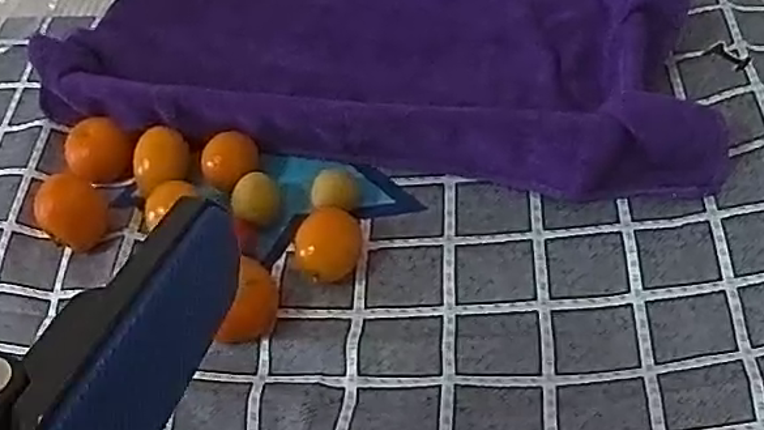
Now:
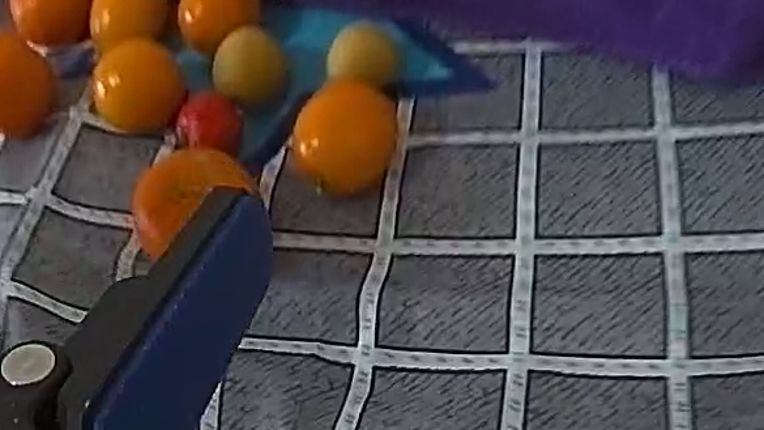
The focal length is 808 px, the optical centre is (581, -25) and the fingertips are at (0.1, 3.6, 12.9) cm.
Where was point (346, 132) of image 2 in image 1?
[330, 241]
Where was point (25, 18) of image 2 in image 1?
[79, 164]
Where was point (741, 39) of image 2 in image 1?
[586, 173]
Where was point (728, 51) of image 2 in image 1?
[577, 181]
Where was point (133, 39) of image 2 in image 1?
[171, 181]
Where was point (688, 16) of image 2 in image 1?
[551, 160]
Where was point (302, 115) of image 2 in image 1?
[298, 231]
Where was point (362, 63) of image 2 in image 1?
[334, 195]
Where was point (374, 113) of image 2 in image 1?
[345, 226]
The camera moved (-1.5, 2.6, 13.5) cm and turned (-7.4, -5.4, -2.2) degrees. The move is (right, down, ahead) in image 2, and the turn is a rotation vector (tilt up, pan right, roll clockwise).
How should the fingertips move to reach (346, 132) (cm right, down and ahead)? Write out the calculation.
Same point in image 1: (330, 241)
Lens distortion: too large to triangulate
Depth ≈ 23.1 cm
Right of the camera ≈ -7.0 cm
Down from the camera ≈ 4.7 cm
From the fingertips = (right, down, depth) - fingertips = (-7.0, 4.7, 23.1) - (0.1, 3.6, 12.9) = (-7.1, 1.1, 10.2) cm
Is that point where the fingertips would close? no
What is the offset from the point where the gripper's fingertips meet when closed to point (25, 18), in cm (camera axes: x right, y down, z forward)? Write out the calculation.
Same point in image 1: (79, 164)
Lens distortion: noticeable, but triangulation still works here
Without the rotation = (79, 164) rotated by (7.4, 5.4, 2.2) degrees = (183, 33)
Shift in x = 183 - 25 = 158 px
Pixels from centre = 183 - 581 = -398 px
Depth = (focal length · move right - pixels from centre · move ahead) / shift = (808 · (-1.5) - (-398) · 13.5) / 158 = (-1212 - (-5373)) / 158 = 4161 / 158 = 26.3 cm
Right of the camera ≈ -21.9 cm
Down from the camera ≈ 1.7 cm
From the fingertips = (right, down, depth) - fingertips = (-21.9, 1.7, 26.3) - (0.1, 3.6, 12.9) = (-22.0, -1.9, 13.4) cm
Is that point where the fingertips would close? no
